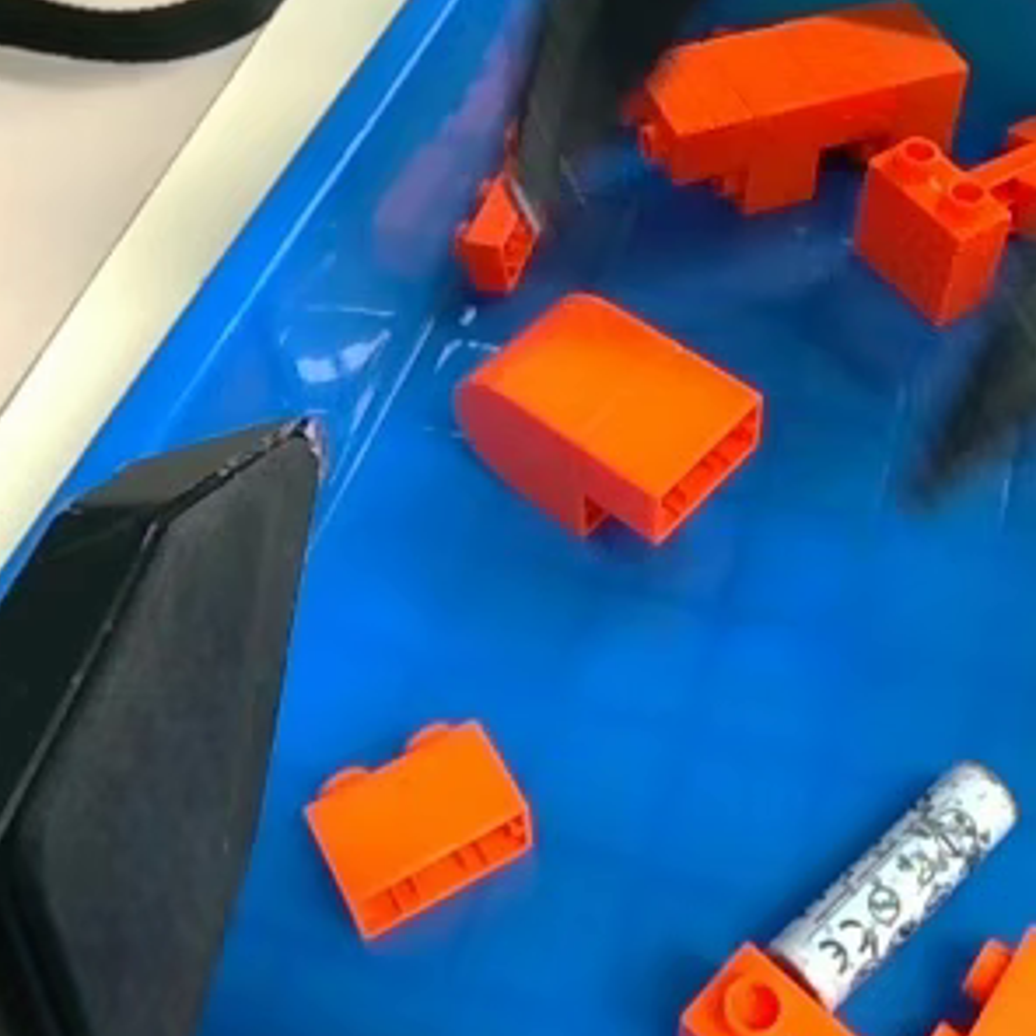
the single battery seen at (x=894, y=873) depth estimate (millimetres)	200
